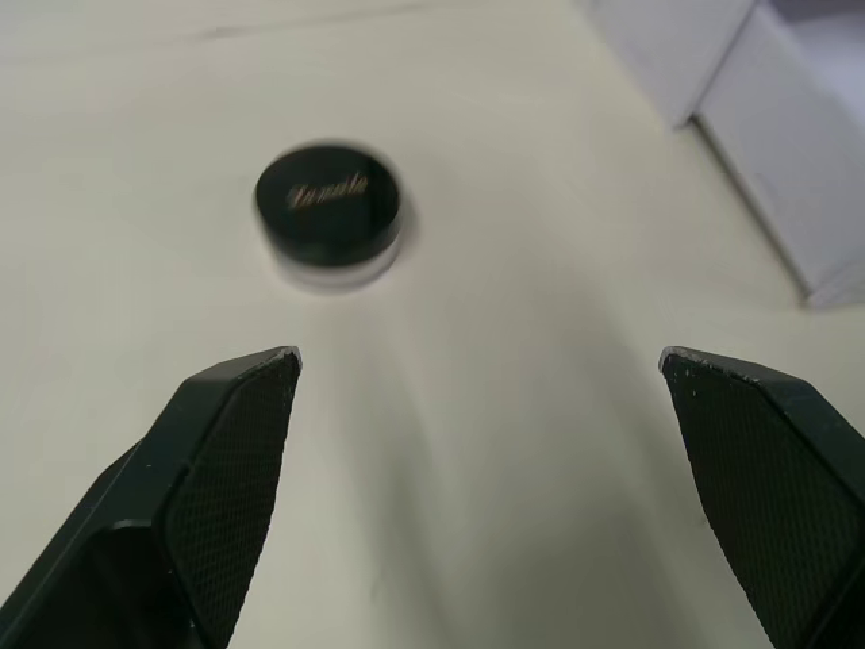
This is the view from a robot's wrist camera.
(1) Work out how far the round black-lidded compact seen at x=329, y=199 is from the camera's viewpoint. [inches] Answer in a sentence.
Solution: I'd estimate 7.6 in.
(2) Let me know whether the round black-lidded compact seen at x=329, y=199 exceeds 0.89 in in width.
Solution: Yes
